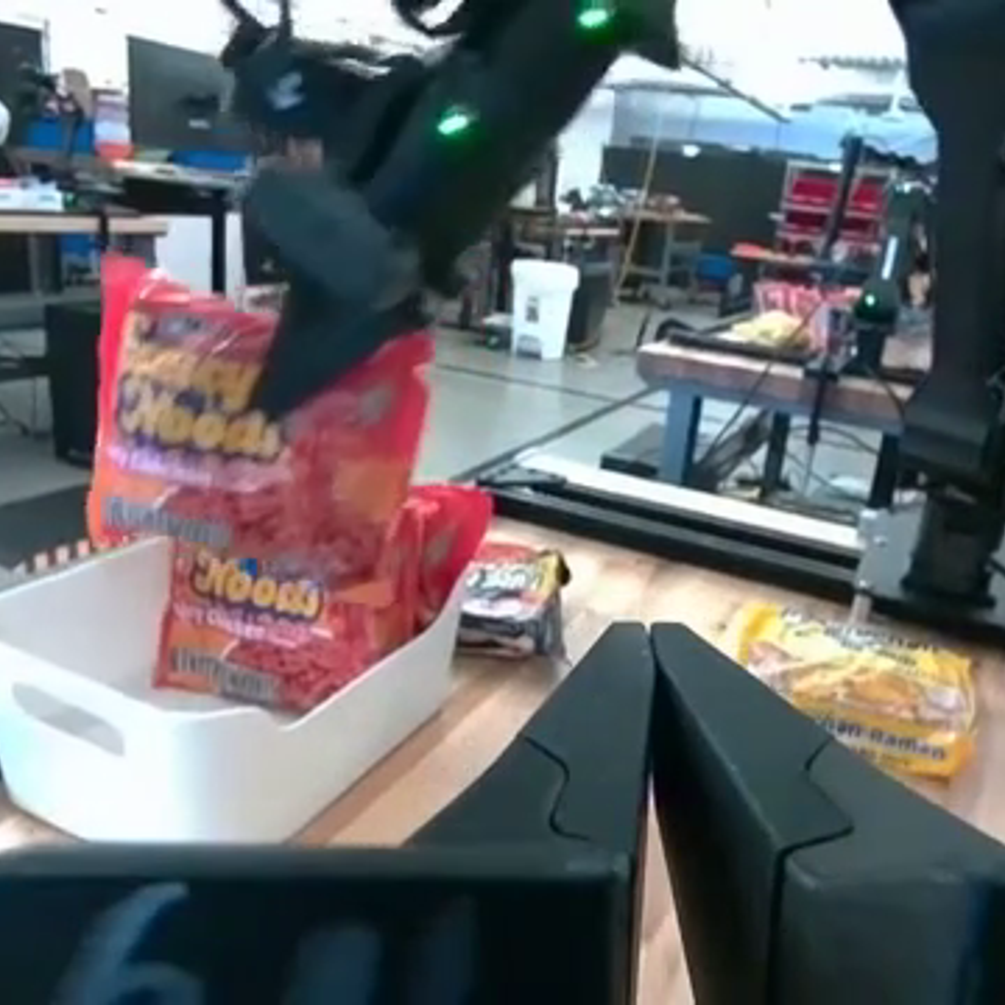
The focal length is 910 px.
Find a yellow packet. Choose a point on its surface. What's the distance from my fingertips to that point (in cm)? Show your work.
Where the fingertips would meet: at (659, 668), depth ≈ 11.0 cm
Yellow packet: at (883, 688), depth ≈ 47.8 cm
Forward = object depth - fingertip depth = 47.8 - 11.0 = 36.8 cm
Right of the fingertips ≈ 15.3 cm
Down from the fingertips ≈ 7.5 cm
Distance = sqrt(forward^2 + right^2 + down^2) = sqrt(36.8^2 + 15.3^2 + 7.5^2) = 40.6 cm
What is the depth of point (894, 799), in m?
0.065
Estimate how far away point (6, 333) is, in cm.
360.6
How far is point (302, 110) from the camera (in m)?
0.319
